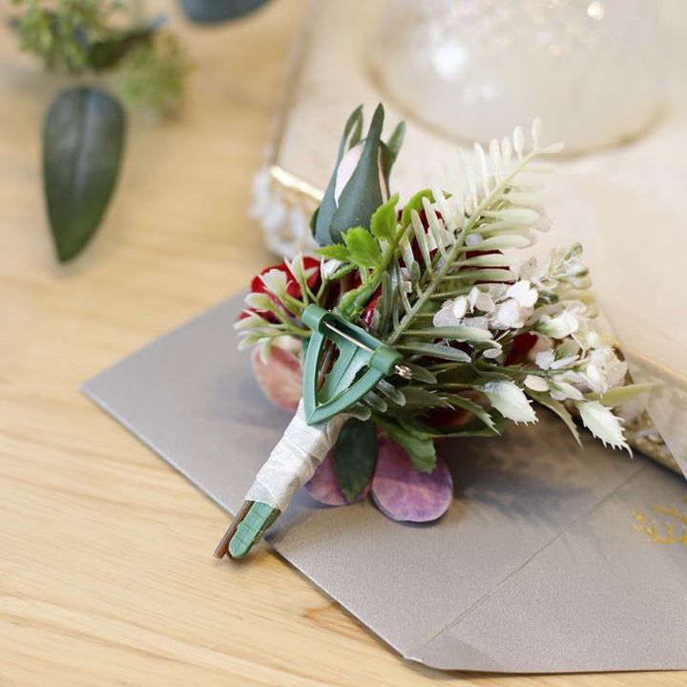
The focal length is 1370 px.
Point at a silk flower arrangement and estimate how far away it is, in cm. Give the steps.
Position in the image: (428, 322)
Endpoints: (238, 555), (558, 147)
Apparent size = √((558 - 238)² + (555 - 147)²) = 519 px
Physical size ≈ 13.1 cm
Distance = focal length × physical size / apparent size = 1370 × 13.1 / 519 = 34.6 cm
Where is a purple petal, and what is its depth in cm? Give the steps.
Position in the image: (409, 486)
Endpoints: (377, 464), (446, 510)
Apparent size = √((446 - 377)² + (510 - 464)²) = 83 px
Physical size ≈ 2.3 cm
Distance = focal length × physical size / apparent size = 1370 × 2.3 / 83 = 38.0 cm
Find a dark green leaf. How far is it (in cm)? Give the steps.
Position in the image: (79, 163)
Endpoints: (68, 259), (89, 89)
Apparent size = √((89 - 68)² + (259 - 89)²) = 171 px
Physical size ≈ 5.9 cm
Distance = focal length × physical size / apparent size = 1370 × 5.9 / 171 = 47.3 cm
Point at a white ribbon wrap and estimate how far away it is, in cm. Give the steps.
Position in the image: (294, 459)
Endpoints: (260, 502), (340, 414)
Apparent size = √((340 - 260)² + (502 - 414)²) = 119 px
Physical size ≈ 3.0 cm
Distance = focal length × physical size / apparent size = 1370 × 3.0 / 119 = 34.5 cm
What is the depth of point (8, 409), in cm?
39.7
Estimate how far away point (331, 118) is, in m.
0.468
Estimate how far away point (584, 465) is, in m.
0.400
